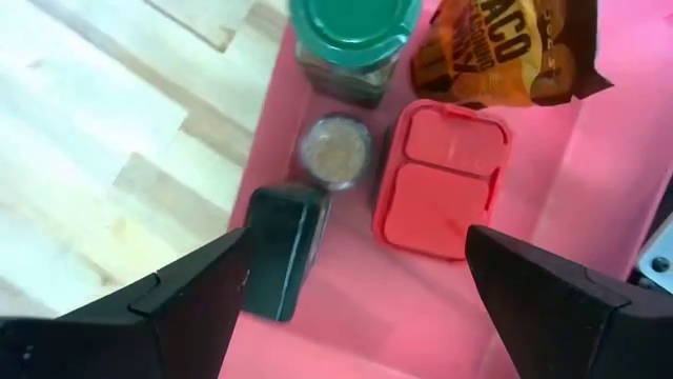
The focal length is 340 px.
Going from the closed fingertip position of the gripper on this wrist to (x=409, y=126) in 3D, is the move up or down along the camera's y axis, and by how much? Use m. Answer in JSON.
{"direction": "up", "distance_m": 0.044}

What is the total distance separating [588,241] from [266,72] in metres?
0.23

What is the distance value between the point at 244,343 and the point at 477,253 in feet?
0.61

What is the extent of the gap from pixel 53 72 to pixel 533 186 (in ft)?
1.07

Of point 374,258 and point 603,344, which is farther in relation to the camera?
point 374,258

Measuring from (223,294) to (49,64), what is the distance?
0.794 feet

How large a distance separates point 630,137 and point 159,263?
0.32 metres

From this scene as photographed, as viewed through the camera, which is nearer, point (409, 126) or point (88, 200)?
point (409, 126)

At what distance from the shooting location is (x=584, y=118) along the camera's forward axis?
21.0 centimetres

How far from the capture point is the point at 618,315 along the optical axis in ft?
0.20

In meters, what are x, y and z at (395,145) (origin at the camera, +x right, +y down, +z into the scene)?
(0.026, -0.018, 0.146)

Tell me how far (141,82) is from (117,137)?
0.04 metres

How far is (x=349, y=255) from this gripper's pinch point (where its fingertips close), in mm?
117

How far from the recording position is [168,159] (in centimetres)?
22.8

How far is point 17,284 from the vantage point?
9.60 inches

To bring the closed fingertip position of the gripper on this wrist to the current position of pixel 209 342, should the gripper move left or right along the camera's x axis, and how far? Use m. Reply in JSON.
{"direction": "left", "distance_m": 0.040}

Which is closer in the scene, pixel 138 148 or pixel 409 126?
pixel 409 126

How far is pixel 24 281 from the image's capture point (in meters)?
0.24

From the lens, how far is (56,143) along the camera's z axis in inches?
9.13

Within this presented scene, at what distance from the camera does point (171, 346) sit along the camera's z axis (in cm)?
6.4

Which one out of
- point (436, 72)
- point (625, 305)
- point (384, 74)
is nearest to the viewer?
point (625, 305)

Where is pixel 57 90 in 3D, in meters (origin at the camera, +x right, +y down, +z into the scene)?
(-0.187, -0.066, 0.228)

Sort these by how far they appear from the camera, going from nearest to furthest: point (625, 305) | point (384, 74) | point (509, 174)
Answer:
1. point (625, 305)
2. point (384, 74)
3. point (509, 174)

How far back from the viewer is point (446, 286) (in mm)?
225

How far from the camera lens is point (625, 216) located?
0.691 feet

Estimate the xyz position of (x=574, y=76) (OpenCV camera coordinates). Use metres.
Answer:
(0.080, -0.037, 0.114)

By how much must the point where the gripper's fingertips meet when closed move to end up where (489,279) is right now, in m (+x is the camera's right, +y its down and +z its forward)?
(0.036, 0.009, -0.006)
